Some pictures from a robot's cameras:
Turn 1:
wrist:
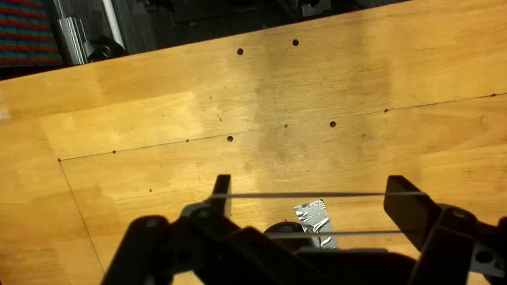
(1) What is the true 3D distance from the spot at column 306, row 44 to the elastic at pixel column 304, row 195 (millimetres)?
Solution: 230 mm
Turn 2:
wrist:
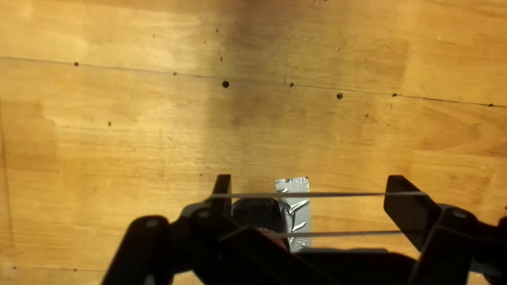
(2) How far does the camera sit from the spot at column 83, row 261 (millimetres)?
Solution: 427 mm
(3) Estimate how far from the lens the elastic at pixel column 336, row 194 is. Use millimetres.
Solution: 428 mm
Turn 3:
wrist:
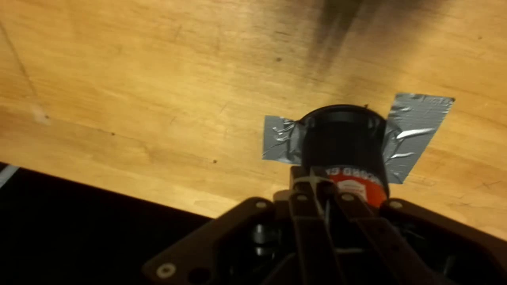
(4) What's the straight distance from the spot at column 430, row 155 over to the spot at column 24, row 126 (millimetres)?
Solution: 496 mm
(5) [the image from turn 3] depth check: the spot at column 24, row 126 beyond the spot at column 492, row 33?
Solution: yes
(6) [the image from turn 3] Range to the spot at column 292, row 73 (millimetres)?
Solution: 258 mm
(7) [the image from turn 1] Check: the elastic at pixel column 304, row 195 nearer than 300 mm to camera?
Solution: no
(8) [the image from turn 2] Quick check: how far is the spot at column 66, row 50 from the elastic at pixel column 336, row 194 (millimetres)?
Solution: 415 mm
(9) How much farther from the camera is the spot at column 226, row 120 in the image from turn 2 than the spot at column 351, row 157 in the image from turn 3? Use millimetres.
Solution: 154 mm
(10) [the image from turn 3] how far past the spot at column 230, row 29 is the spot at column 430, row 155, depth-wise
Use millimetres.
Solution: 59 mm
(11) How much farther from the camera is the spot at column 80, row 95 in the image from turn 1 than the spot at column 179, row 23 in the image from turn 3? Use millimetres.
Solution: 214 mm
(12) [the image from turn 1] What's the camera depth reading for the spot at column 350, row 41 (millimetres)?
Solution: 401 mm
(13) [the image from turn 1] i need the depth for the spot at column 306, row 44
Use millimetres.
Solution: 407 mm
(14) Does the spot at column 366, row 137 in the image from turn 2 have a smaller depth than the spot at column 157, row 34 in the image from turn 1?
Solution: yes
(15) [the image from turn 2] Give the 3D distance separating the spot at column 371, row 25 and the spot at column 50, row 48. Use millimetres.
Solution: 418 mm
